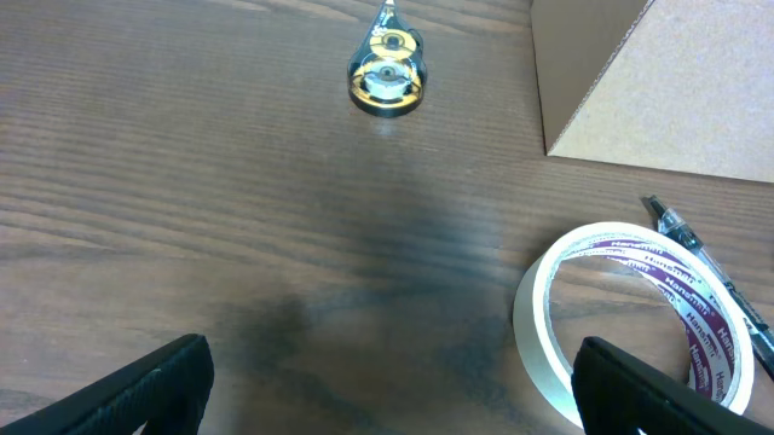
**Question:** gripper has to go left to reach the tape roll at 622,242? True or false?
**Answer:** false

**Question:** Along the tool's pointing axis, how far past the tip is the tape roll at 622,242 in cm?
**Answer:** 8.8 centimeters

